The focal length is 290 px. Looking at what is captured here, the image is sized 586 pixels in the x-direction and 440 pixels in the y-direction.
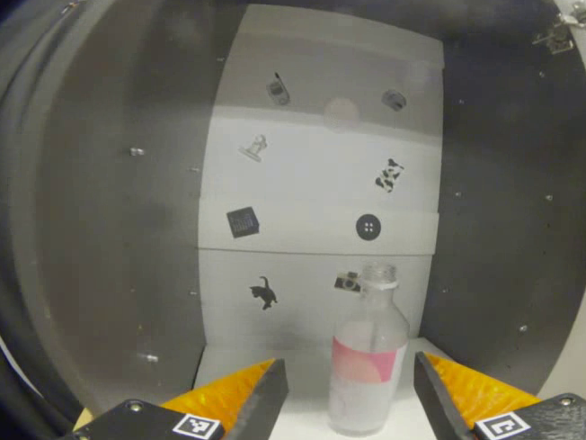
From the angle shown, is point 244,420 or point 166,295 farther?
point 166,295

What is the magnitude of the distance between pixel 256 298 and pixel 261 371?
0.285 m

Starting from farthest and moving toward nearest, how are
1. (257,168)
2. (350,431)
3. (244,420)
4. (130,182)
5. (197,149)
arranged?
(257,168) > (197,149) > (350,431) > (130,182) > (244,420)

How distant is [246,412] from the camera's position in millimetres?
92

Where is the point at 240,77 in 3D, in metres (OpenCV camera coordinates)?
(-0.091, -0.243, 0.386)

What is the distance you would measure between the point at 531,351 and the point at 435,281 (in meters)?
0.230

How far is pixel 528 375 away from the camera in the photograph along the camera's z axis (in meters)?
0.192

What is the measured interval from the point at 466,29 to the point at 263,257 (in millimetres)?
546

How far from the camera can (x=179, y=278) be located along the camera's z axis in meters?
0.302

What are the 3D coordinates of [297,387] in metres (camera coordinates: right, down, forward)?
(-0.006, 0.244, 0.313)

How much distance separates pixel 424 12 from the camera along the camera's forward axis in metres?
0.311

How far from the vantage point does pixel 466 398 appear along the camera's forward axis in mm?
82

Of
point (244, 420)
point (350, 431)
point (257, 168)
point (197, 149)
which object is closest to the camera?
point (244, 420)

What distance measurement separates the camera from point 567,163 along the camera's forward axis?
0.180m

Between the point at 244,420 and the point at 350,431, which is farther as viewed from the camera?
the point at 350,431

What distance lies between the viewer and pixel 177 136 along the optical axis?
10.14 inches

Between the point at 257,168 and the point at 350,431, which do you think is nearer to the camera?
the point at 350,431

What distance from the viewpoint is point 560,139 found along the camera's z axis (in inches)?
7.34

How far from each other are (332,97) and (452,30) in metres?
0.274

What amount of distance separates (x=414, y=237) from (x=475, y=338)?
0.208m

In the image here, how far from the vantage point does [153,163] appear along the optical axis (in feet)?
0.690

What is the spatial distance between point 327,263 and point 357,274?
5.2 cm

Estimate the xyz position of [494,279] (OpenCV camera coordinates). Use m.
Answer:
(0.249, 0.088, 0.288)
